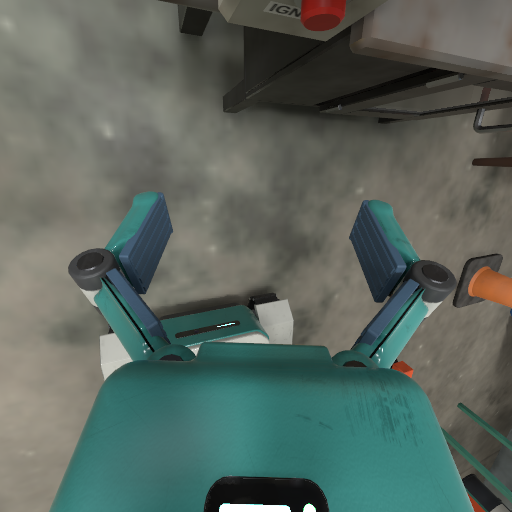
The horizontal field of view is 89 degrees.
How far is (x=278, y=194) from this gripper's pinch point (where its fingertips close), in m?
0.667

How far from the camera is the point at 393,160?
0.890 m

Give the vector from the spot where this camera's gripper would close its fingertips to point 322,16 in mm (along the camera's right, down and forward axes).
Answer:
(32, -106, 3)

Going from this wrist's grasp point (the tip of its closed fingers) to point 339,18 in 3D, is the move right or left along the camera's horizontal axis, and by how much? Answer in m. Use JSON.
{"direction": "right", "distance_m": 0.042}

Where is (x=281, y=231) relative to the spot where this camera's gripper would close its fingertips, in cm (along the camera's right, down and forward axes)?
(7.8, -5.7, 68.9)

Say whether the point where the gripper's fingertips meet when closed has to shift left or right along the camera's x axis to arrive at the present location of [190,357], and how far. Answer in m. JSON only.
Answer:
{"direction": "left", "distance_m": 0.021}

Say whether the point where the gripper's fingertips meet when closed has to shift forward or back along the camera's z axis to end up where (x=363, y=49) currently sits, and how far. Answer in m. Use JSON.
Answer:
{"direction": "forward", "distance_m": 0.041}

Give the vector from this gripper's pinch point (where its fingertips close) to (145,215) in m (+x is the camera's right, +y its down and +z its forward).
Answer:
(-0.051, 0.004, -0.023)

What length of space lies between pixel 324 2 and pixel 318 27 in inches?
0.69

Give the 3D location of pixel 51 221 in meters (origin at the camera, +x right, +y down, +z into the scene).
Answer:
(-0.471, -0.079, 0.596)

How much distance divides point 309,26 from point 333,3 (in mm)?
18

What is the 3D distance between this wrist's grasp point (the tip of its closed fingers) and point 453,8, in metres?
0.208

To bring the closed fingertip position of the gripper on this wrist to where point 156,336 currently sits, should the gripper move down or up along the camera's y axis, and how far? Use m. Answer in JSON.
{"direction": "down", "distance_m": 0.046}

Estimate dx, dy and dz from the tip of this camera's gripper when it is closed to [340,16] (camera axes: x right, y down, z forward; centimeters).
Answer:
(4.2, -10.7, 0.4)

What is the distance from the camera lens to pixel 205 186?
0.694 metres

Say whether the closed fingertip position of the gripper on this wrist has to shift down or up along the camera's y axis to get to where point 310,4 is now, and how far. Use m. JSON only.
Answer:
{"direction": "up", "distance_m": 0.110}

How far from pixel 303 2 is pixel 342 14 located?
0.022m

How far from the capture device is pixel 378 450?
0.149 ft

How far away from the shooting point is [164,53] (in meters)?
0.568

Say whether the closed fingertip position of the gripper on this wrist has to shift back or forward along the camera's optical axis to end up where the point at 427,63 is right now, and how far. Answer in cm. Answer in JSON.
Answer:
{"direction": "forward", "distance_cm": 6.6}
